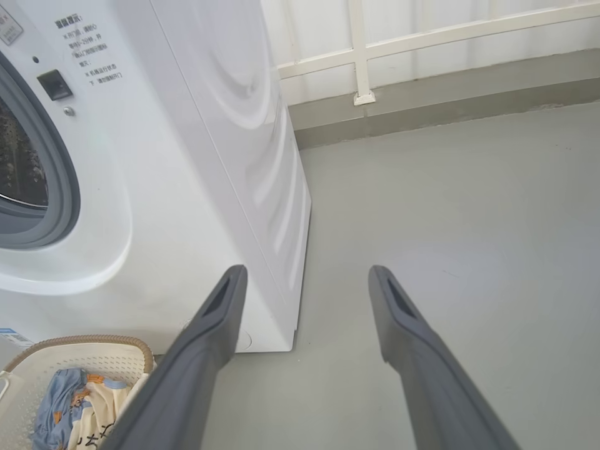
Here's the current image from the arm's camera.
Prompt: Relative to the camera, is the surface at (574, 163) nearer than the white railing at (360, 50)? Return a boolean.
Response: true

Prompt: Relative to the camera, is the surface at (319, 30) nearer than the surface at (440, 204)? Return a boolean.
Response: false

Prompt: Relative to the camera, is the surface at (224, 411) nearer than the surface at (194, 177)? Return a boolean.
Response: false

Prompt: Estimate the camera's range to the surface at (2, 197). I need it in centimeters. Leave out the unit.
Response: 43.9

Prompt: What depth would a depth sensor at the camera report for the surface at (17, 401), in centimeters? Leave out the unit.
Response: 46.3

Prompt: How much is the distance from the white railing at (360, 50) to the surface at (2, 197), in centimeters? Leave out the unit.
Response: 91.7

Prompt: How far are the surface at (17, 401) and the surface at (440, 204) from each other, in centimeters? Leave out the unit.
Response: 87.0

